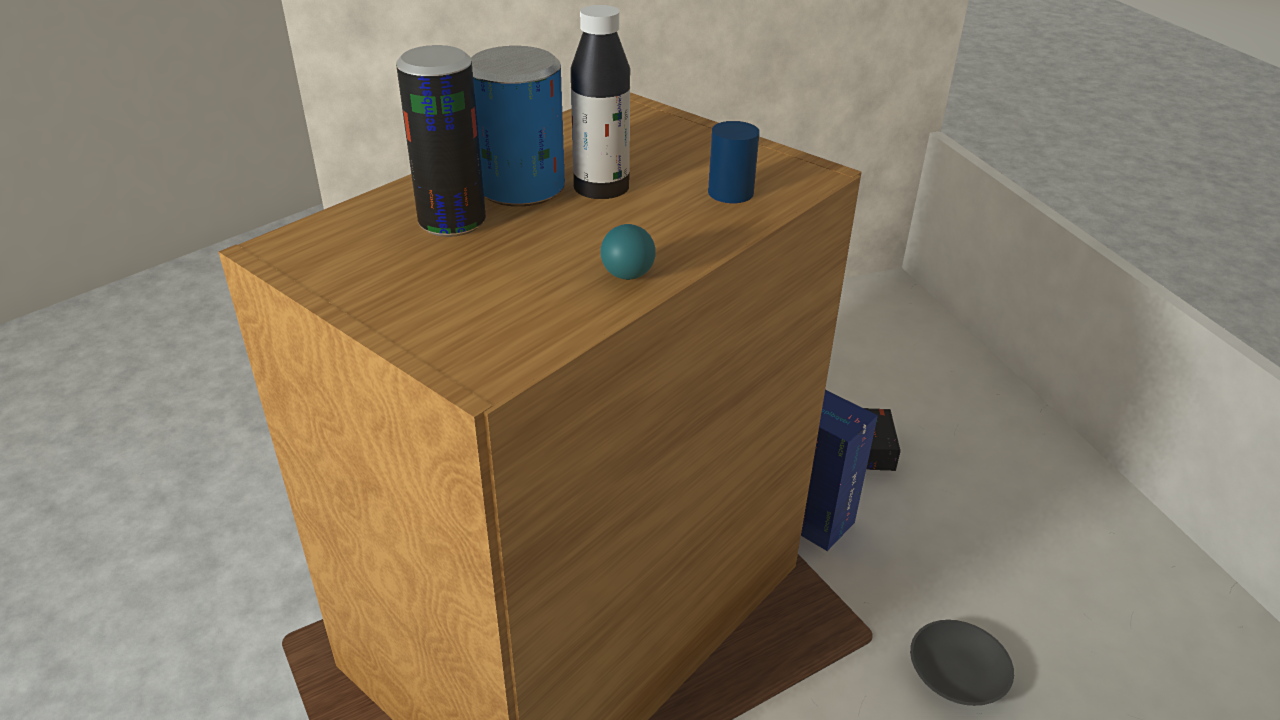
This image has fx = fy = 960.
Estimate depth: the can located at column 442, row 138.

69.3 cm

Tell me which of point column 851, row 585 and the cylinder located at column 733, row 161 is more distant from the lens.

point column 851, row 585

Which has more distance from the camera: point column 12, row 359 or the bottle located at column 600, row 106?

point column 12, row 359

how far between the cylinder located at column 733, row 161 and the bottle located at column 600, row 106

11.5 cm

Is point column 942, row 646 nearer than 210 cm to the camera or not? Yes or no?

yes

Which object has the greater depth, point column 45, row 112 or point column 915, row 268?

point column 45, row 112

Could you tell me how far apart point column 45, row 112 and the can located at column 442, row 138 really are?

264.6 cm

